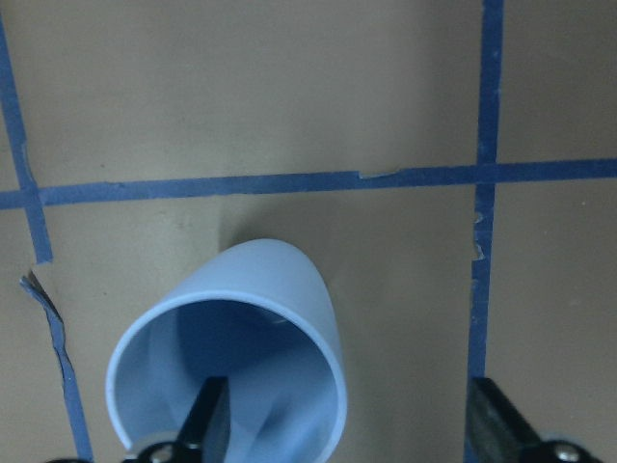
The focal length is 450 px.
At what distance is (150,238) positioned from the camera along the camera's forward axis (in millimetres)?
242

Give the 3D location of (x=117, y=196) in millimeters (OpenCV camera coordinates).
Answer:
(-104, -18, 236)

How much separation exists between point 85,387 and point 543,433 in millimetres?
276

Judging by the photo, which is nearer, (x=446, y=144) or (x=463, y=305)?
(x=446, y=144)

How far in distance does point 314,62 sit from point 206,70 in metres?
0.053

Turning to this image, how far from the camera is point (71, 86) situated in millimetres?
222

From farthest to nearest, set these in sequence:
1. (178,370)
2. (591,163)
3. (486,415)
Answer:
(591,163) > (178,370) > (486,415)

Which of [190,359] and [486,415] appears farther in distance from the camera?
[190,359]

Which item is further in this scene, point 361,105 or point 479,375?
point 479,375

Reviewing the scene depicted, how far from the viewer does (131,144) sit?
0.229m

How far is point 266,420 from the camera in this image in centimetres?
19.7

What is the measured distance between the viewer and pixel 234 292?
154 millimetres

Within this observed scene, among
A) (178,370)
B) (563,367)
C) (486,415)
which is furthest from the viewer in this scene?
(563,367)

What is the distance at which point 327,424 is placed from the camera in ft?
0.551

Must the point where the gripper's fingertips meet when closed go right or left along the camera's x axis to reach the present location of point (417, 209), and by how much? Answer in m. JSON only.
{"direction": "right", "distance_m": 0.043}

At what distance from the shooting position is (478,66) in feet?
0.697

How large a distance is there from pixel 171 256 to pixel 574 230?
21.4 cm

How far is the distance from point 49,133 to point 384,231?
181 millimetres

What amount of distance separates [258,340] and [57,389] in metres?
0.128

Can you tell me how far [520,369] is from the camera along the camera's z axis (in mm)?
254

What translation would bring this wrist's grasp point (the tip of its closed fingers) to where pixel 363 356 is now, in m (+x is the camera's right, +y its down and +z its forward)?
(0.017, 0.014, 0.095)

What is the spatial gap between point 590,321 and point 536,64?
14.1 cm

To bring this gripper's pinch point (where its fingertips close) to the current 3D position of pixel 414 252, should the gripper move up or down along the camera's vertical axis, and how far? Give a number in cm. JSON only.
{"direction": "up", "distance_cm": 4.7}

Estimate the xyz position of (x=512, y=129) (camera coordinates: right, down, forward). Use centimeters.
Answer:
(9.8, -5.0, 21.9)

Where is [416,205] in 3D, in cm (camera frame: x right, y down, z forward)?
(5.4, -1.3, 23.1)

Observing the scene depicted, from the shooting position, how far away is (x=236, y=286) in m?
0.161

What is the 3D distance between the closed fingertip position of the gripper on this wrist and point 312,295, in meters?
0.046
